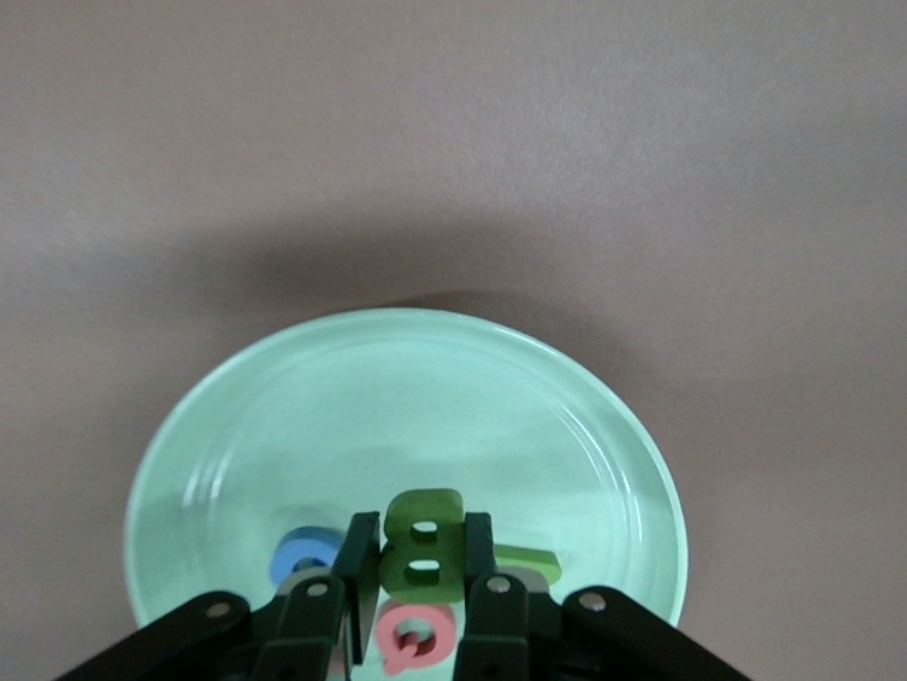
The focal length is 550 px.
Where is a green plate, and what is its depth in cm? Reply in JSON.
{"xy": [347, 410], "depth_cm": 20.2}
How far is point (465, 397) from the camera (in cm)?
19.9
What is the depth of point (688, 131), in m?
0.18
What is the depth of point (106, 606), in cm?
23.0
